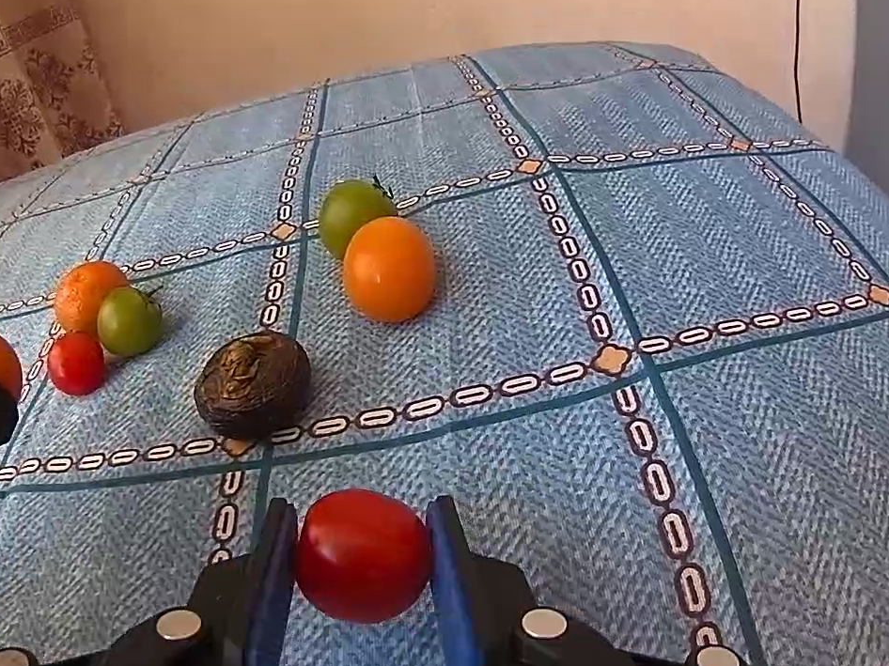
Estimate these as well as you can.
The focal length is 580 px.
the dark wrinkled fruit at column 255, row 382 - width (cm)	4.1
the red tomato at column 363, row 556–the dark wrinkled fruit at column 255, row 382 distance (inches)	3.6
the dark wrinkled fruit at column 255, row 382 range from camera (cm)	18.4
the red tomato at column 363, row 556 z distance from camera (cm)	10.6
